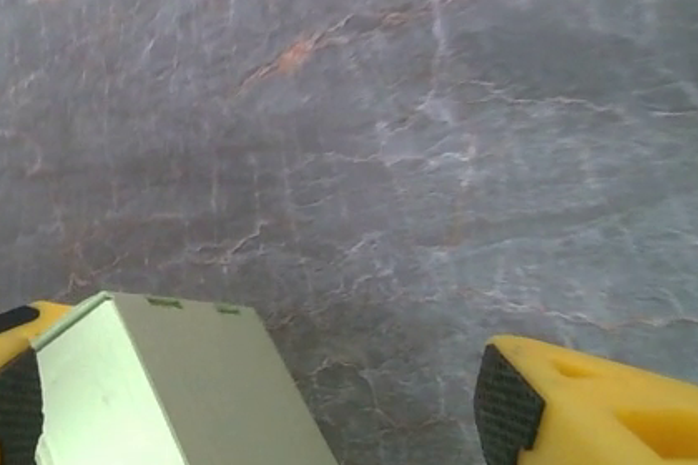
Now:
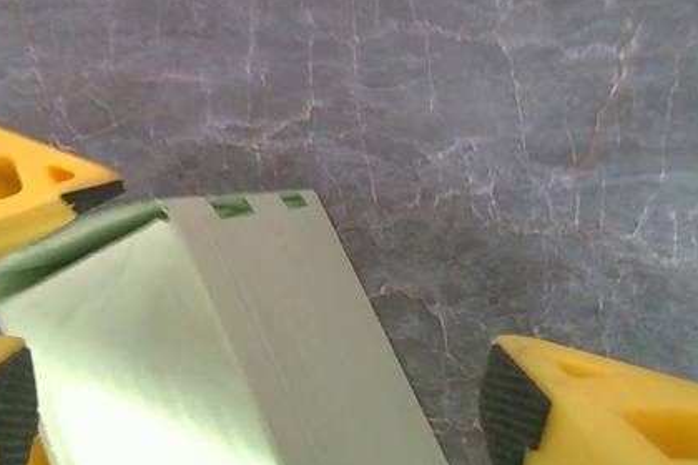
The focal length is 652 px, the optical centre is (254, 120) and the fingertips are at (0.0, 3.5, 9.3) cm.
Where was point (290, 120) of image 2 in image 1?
[245, 237]
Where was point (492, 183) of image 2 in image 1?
[392, 265]
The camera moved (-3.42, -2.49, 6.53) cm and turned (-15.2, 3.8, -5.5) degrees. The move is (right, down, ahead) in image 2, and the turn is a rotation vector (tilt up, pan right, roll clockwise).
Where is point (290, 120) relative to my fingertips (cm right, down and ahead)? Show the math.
Same point in image 1: (245, 237)
Lens distortion: small
Without the rotation = (245, 237) rotated by (15.2, -3.8, 5.5) degrees = (199, 59)
Parallax in x = 199 − 290 = -91 px
Pixels from centre = 199 − 254 = -55 px
Depth = (focal length × move right − pixels from centre × move ahead) ÷ parallax = (652 × (-3.42) − (-55) × 6.53) ÷ (-91) = (-2229.84 − (-359.15)) ÷ (-91) = -1870.69 ÷ (-91) = 20.6 cm
Right of the camera = (x − centre x) × depth ÷ focal length = (290 − 254) × 20.6 ÷ 652 = 1.1 cm
Down from the camera = (y − centre y) × depth ÷ focal length = (120 − 120) × 20.6 ÷ 652 = 0.0 cm
Offset = (right, down, depth) − fingertips = (1.1, 0.0, 20.6) − (0.0, 3.5, 9.3) = (1.1, -3.5, 11.3) cm
Between the fingers? no
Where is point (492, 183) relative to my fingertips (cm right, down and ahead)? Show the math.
Same point in image 1: (392, 265)
Lens distortion: small
Without the rotation = (392, 265) rotated by (15.2, -3.8, 5.5) degrees = (339, 99)
Parallax in x = 339 − 492 = -153 px
Pixels from centre = 339 − 254 = 85 px
Depth = (focal length × move right − pixels from centre × move ahead) ÷ parallax = (652 × (-3.42) − 85 × 6.53) ÷ (-153) = (-2229.84 − 555.05) ÷ (-153) = -2784.89 ÷ (-153) = 18.2 cm
Right of the camera = (x − centre x) × depth ÷ focal length = (492 − 254) × 18.2 ÷ 652 = 6.6 cm
Down from the camera = (y − centre y) × depth ÷ focal length = (183 − 120) × 18.2 ÷ 652 = 1.8 cm
Offset = (right, down, depth) − fingertips = (6.6, 1.8, 18.2) − (0.0, 3.5, 9.3) = (6.6, -1.7, 8.9) cm
Between the fingers? no
